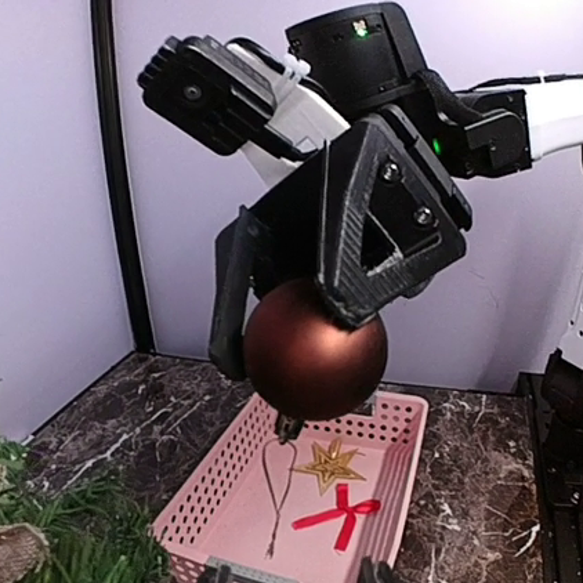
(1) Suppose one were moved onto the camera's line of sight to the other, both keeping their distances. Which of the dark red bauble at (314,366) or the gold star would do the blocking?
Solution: the dark red bauble
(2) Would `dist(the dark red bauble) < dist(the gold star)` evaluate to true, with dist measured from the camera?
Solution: yes
